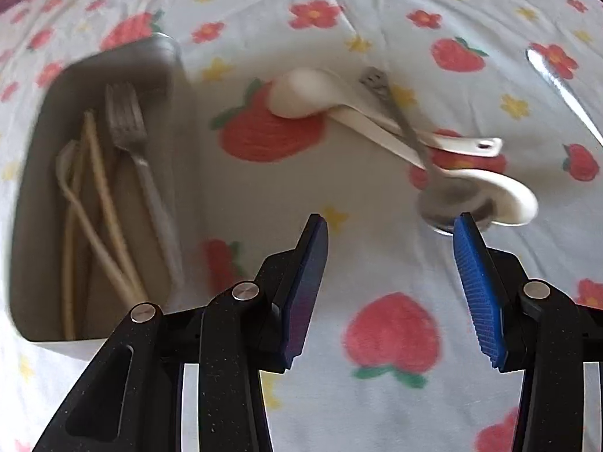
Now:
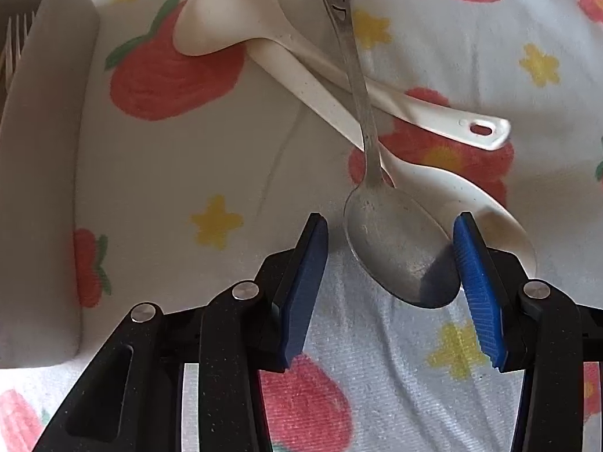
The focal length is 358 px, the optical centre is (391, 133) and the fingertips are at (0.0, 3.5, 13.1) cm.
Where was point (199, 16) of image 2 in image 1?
[296, 91]
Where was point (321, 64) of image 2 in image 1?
[380, 120]
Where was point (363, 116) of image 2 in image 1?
[416, 147]
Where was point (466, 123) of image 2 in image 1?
[474, 144]
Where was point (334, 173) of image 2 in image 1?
[402, 181]
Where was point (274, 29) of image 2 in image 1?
[349, 99]
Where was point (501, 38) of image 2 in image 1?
[487, 92]
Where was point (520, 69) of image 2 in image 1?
[502, 111]
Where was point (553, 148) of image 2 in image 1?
[531, 154]
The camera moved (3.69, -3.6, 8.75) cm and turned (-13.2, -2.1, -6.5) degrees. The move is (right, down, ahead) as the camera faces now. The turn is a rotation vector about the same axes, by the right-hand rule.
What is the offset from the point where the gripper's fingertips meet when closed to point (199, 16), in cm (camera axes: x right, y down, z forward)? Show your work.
In image 1: (296, 91)
Lens distortion: too large to triangulate
Depth ≈ 13.9 cm
Right of the camera ≈ -8.7 cm
Down from the camera ≈ -5.3 cm
From the fingertips = (right, down, depth) − fingertips = (-8.7, -5.3, 13.9) − (0.0, 3.5, 13.1) = (-8.7, -8.8, 0.8) cm
Would the fingertips close on that exact spot? no
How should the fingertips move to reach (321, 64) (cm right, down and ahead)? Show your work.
In image 1: (380, 120)
Lens distortion: small
With the camera's turn undone = (380, 120) rotated by (13.2, 2.1, 6.5) degrees = (399, 35)
Shift in x = 399 − 321 = 78 px
Pixels from centre = 399 − 391 = 8 px
Depth = (focal length × move right − pixels from centre × move ahead) ÷ shift = (358 × 3.69 − 8 × 8.75) ÷ 78 = (1321.02 − 70) ÷ 78 = 1251.02 ÷ 78 = 16.0 cm
Right of the camera = (x − centre x) × depth ÷ focal length = (321 − 391) × 16.0 ÷ 358 = -3.1 cm
Down from the camera = (y − centre y) × depth ÷ focal length = (64 − 133) × 16.0 ÷ 358 = -3.1 cm
From the fingertips = (right, down, depth) − fingertips = (-3.1, -3.1, 16.0) − (0.0, 3.5, 13.1) = (-3.1, -6.6, 2.9) cm
Would the fingertips close on that exact spot? no
